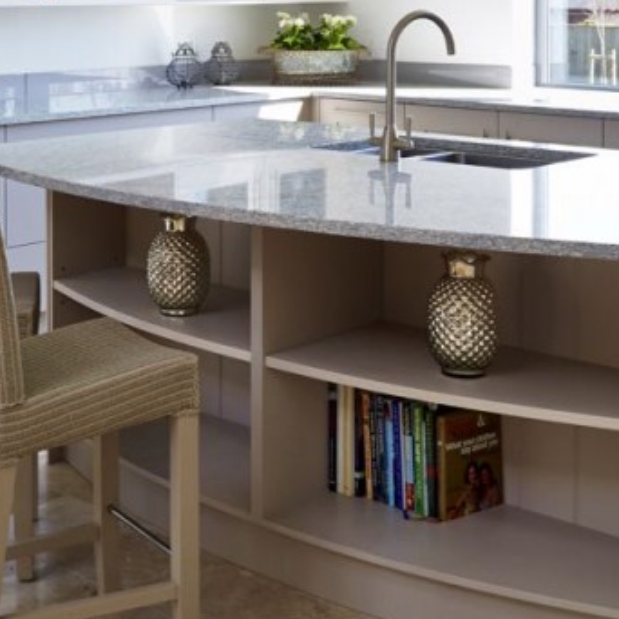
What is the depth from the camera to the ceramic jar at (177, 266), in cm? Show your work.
Edges: (176, 214), (176, 318)
True size across the view ≈ 23.7 cm
Apparent size = 318 - 214 = 104 px
Focal length ≈ 1370 px
Depth = focal length * true size / apparent size = 1370 * 23.7 / 104 = 312.2 cm
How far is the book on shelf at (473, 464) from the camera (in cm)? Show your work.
Edges: (454, 408), (456, 519)
True size across the view ≈ 23.8 cm
Apparent size = sqrt((456 - 454)^2 + (519 - 408)^2) = 111 px
Depth = focal length * true size / apparent size = 1370 * 23.8 / 111 = 293.7 cm
